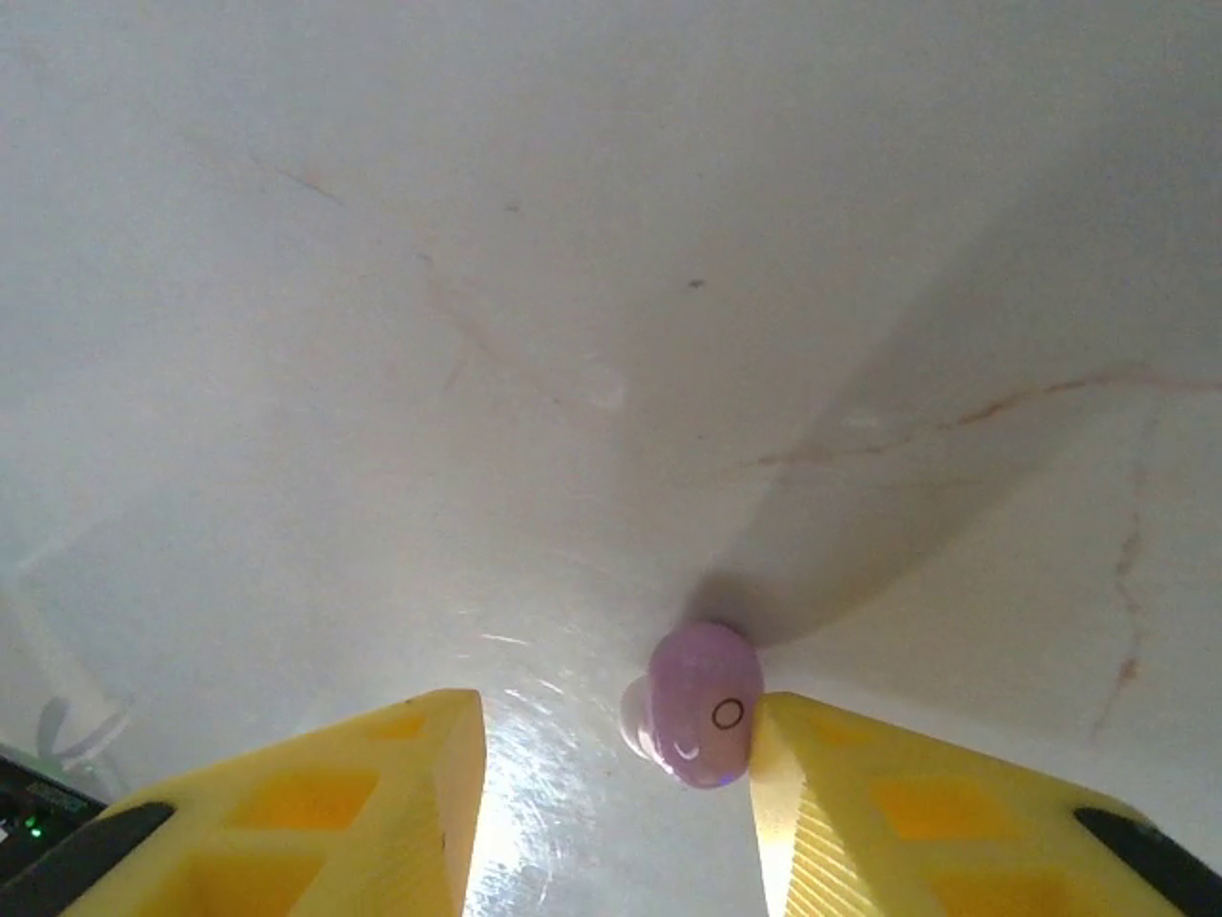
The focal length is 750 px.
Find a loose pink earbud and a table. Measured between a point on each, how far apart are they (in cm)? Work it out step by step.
Loose pink earbud: pixel (705, 705), depth ≈ 9.5 cm
Table: pixel (575, 287), depth ≈ 8.1 cm
Gap across the image ≈ 5.3 cm
Depth gap = 9.5 - 8.1 = 1.4 cm
Distance = sqrt(gap across the image^2 + depth gap^2) = sqrt(5.3^2 + 1.4^2) = 5.5 cm
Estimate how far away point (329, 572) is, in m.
0.137
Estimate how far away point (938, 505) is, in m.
0.077
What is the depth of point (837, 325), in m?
0.071
